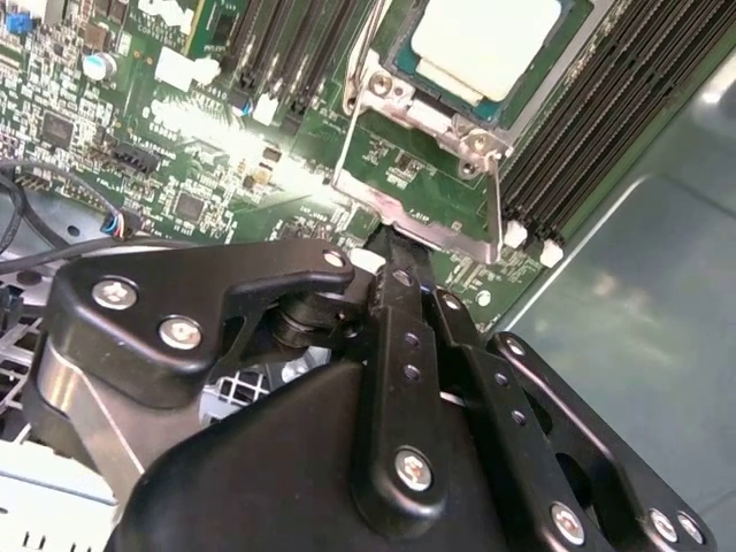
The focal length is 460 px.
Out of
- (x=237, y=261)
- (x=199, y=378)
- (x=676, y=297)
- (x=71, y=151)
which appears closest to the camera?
(x=199, y=378)

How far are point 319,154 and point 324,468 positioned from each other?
0.151 meters

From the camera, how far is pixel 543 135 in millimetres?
186

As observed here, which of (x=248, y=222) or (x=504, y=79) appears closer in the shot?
(x=504, y=79)

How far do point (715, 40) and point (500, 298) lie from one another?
13.4cm

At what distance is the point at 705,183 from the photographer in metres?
0.164

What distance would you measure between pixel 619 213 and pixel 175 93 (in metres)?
0.191

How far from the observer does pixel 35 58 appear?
17.0 centimetres

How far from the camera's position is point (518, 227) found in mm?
195

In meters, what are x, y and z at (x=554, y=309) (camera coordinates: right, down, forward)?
(0.087, 0.017, 0.209)

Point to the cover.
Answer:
(405,221)

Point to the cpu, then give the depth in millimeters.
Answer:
[489, 39], 163 millimeters

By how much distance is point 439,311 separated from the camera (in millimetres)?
123

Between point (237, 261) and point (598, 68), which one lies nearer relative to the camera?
point (237, 261)

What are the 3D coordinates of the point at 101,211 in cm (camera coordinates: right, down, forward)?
(-11.9, -2.8, 20.4)

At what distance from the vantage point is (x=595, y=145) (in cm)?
19.0

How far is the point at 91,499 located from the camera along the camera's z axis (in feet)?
0.598

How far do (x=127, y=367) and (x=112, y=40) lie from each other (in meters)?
0.156

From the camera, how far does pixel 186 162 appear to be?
193 mm
